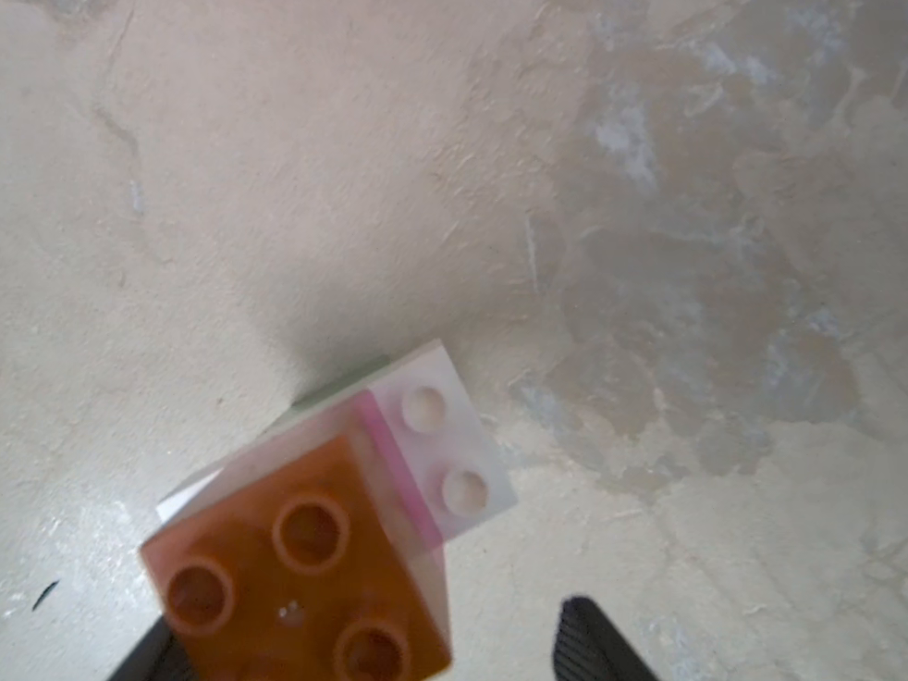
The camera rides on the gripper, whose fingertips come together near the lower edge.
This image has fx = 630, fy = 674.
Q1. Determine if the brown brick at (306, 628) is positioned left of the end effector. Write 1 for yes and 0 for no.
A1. 1

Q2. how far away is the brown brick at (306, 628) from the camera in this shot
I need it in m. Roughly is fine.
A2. 0.08

